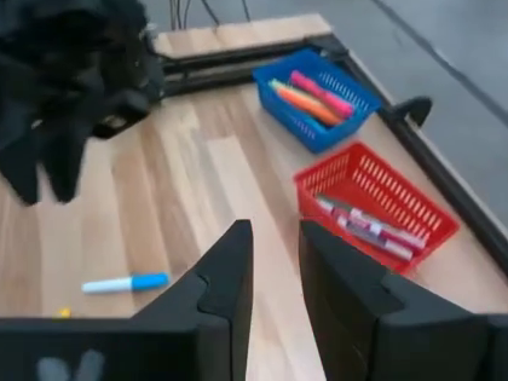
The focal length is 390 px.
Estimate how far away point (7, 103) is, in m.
0.214
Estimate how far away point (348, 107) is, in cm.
54.7
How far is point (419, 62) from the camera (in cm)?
221.5
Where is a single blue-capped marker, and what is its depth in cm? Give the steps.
Position in the image: (125, 282)
Endpoints: (81, 288), (168, 279)
Size in pixels = √((168 − 81)² + (288 − 279)²) = 87 px
Physical size ≈ 8.9 cm
Distance = focal length × physical size ÷ size in pixels = 390 × 8.9 ÷ 87 = 39.9 cm
